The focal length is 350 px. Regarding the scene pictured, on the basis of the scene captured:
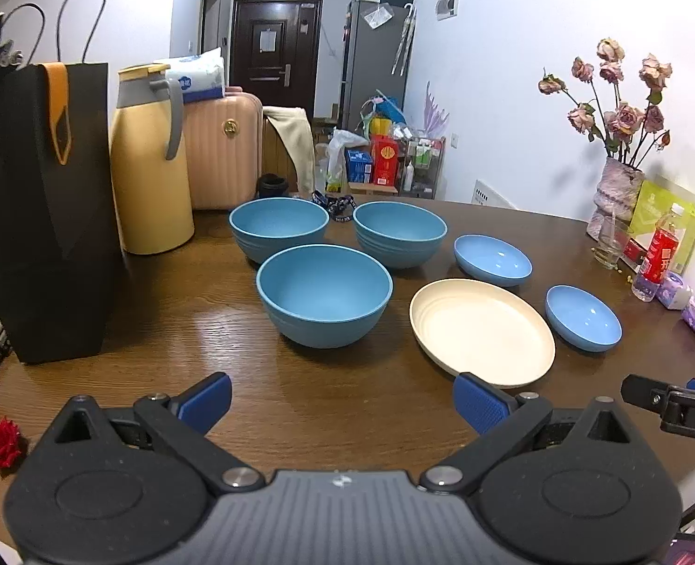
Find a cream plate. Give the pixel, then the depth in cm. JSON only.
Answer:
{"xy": [482, 330], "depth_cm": 41.5}

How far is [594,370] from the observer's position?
0.376m

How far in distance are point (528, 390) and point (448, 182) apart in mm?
1929

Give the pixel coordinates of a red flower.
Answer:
(0, 444)

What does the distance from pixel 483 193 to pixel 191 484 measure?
1818 mm

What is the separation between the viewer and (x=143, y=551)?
0.104ft

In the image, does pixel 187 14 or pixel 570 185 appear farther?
pixel 187 14

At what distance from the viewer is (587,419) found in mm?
68

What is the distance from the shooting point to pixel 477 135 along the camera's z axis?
1671mm

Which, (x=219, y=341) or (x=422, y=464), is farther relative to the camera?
(x=219, y=341)

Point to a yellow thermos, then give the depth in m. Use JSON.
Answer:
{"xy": [152, 164], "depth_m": 0.438}

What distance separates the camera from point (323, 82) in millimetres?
4229

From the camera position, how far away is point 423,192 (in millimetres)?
2305

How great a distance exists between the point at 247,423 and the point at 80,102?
0.400 m

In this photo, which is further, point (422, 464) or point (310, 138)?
point (310, 138)

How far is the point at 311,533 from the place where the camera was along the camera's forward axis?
42 mm

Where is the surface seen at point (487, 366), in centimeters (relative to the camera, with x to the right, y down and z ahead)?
(15.8, 9.4, 36.5)

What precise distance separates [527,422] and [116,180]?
0.577 m

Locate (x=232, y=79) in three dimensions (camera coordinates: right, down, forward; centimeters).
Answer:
(-157.2, -280.0, 401.4)

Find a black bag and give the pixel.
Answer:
(37, 202)

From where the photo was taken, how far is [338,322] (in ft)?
1.033
